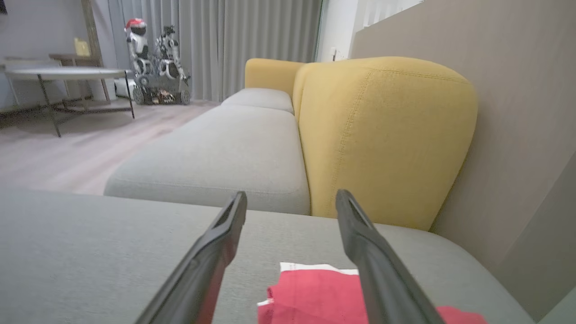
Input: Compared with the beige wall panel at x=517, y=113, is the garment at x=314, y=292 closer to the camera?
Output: yes
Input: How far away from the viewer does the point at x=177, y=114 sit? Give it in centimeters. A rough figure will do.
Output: 256 cm
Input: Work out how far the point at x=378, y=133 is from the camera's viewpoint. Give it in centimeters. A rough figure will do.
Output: 45 cm
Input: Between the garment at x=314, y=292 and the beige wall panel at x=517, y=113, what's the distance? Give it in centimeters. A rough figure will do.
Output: 50 cm
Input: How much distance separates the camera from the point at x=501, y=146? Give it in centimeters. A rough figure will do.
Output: 43 cm
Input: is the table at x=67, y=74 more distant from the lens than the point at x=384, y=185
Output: yes
